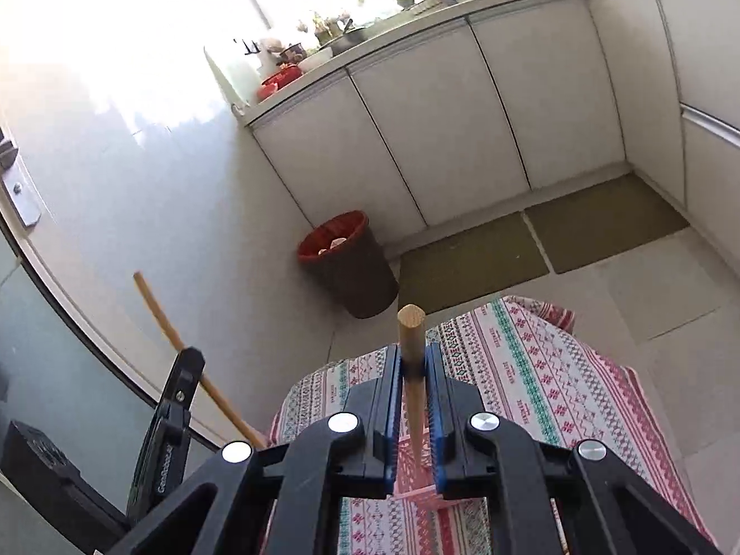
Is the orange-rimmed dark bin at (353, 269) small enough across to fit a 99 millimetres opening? Nope.
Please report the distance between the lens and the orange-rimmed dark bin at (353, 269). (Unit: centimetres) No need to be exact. 105 centimetres.
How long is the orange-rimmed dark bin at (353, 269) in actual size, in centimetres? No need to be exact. 37 centimetres.
